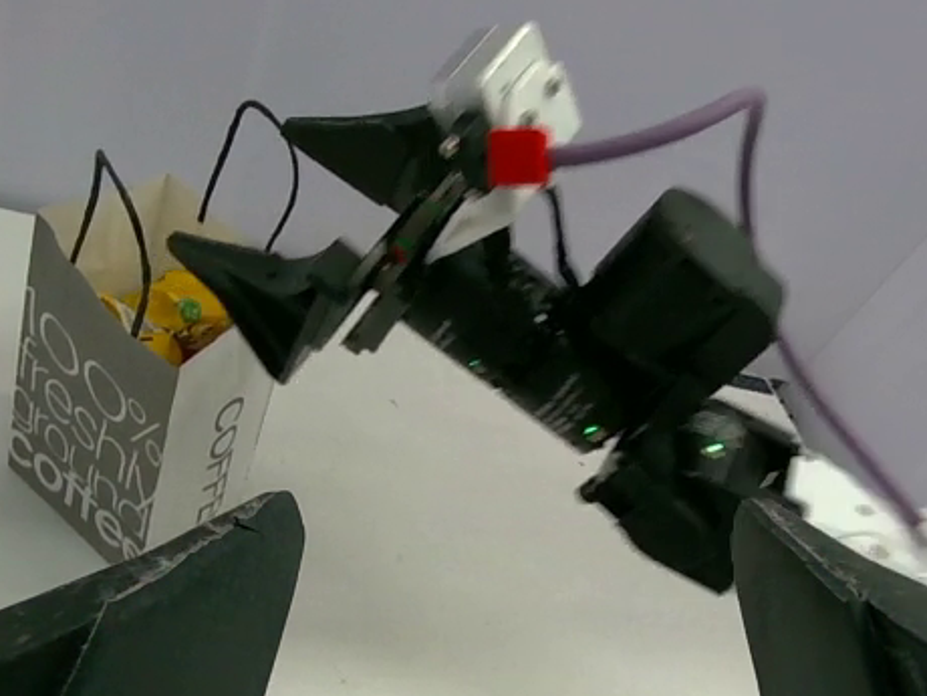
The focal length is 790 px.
<question>How far left or right should I steer the arm to line up with the bag at (103, 416)?
(A) left: 253 mm
(B) right: 253 mm</question>
<answer>A</answer>
<question>Forward gap along the gripper's pointing direction between gripper tips and the yellow packet at (168, 315)?
(A) 1013 mm
(B) 501 mm
(C) 248 mm
(D) 2048 mm</question>
<answer>C</answer>
<question>Does the yellow packet at (168, 315) lie on the left-hand or right-hand side of the gripper?
(A) left
(B) right</question>
<answer>A</answer>
